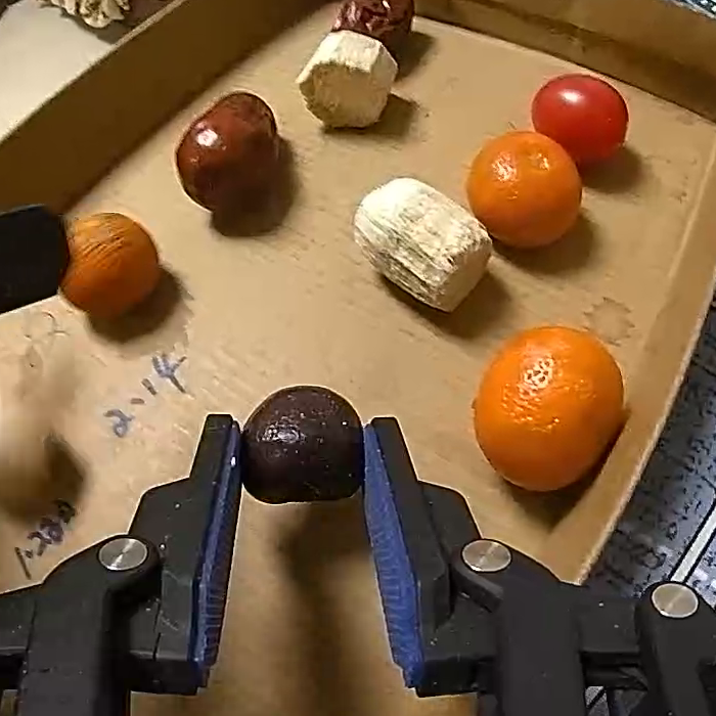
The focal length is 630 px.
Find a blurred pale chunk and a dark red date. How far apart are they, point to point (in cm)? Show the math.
Blurred pale chunk: pixel (13, 436), depth ≈ 14.8 cm
Dark red date: pixel (302, 443), depth ≈ 11.4 cm
Difference in the image plane ≈ 7.5 cm
Depth difference = 14.8 - 11.4 = 3.4 cm
Distance = √(difference in the image plane² + depth difference²) = √(7.5² + 3.4²) = 8.2 cm
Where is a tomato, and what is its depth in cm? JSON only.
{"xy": [581, 119], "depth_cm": 17.3}
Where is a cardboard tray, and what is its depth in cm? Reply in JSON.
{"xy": [663, 47], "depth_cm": 19.2}
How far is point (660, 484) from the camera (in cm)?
12.6
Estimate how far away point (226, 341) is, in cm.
17.1
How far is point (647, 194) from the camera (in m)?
0.178
